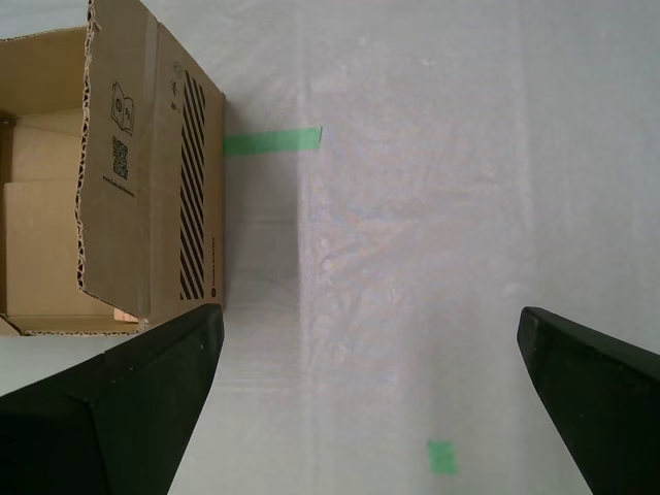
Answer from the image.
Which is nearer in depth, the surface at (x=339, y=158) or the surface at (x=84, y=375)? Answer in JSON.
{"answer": "surface at (x=84, y=375)"}
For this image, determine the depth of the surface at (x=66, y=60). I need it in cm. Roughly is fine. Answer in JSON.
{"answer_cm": 30}
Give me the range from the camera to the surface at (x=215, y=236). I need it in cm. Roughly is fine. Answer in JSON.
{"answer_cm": 33}
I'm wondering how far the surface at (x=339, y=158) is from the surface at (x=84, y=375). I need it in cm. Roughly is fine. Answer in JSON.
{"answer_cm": 29}
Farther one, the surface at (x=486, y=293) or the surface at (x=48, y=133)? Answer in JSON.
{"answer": "surface at (x=48, y=133)"}
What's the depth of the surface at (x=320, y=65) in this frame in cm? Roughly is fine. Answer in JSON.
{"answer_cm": 35}
